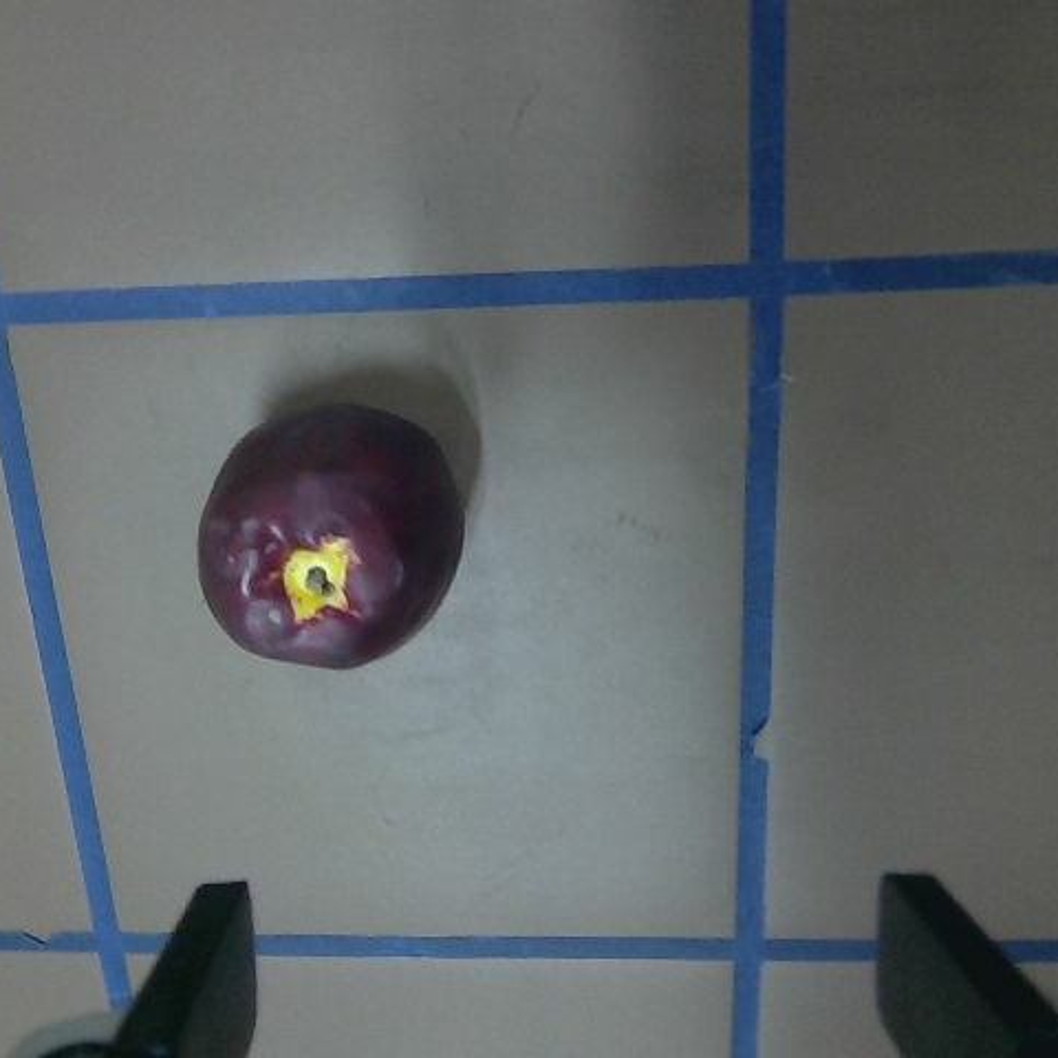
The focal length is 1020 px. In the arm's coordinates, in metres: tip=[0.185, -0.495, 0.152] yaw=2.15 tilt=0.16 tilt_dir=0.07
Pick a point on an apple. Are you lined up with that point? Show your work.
Apple: at (333, 512)
Where the gripper would land: (563, 571)
Error right in the picture ≈ -0.058 m
Error up in the picture ≈ 0.038 m
Picture right, in the arm's axes = (cos(yaw), sin(yaw)) = (cos(2.15), sin(2.15)) = (-0.547, 0.837)
Picture up, in the arm's axes = (-sin(yaw), cos(yaw)) = (-0.837, -0.547)
Move = error right × picture right + error up × picture up = -0.058 × (-0.547, 0.837) + 0.038 × (-0.837, -0.547) = (0.000, -0.069) m
New position = tip + move = (0.185, -0.495) + (0.000, -0.069) = (0.185, -0.564) m
Distance to move = √(0.000² + (-0.069)²) = 0.069 m
Lined up (within 0.02 m)? 0.069 ≥ 0.02, so no
